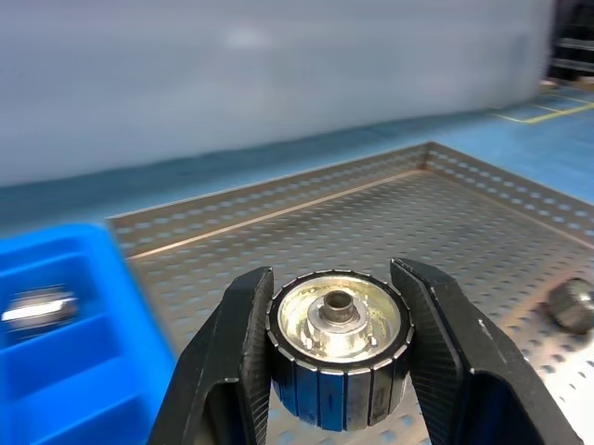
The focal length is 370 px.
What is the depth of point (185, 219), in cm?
34.3
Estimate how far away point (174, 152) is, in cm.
48.5
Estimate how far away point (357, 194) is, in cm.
44.9
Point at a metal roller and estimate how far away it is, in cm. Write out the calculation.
Position in the image: (339, 326)
Edge pixels: (273, 350), (409, 350)
Size in pixels = 409 − 273 = 136 px
Physical size ≈ 2.8 cm
Depth = focal length × physical size ÷ size in pixels = 370 × 2.8 ÷ 136 = 7.6 cm
